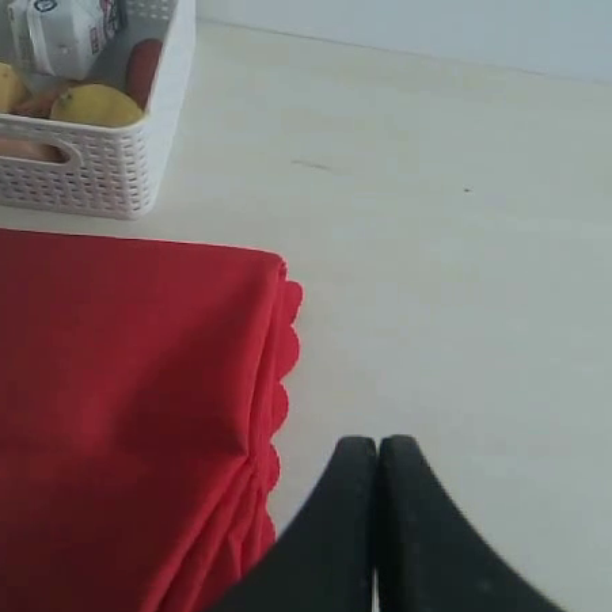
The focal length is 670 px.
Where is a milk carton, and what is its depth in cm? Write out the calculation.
Position in the image: (67, 29)
Opposite edges: (14, 40), (110, 40)
Size in the image = 110 - 14 = 96 px
Real size ≈ 6.5 cm
Distance = focal length · real size / size in the image = 670 · 6.5 / 96 = 45.4 cm
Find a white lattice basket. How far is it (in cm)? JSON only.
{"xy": [64, 170], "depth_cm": 40.3}
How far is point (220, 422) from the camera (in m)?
0.34
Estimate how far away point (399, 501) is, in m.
0.09
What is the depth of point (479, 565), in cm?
7.7
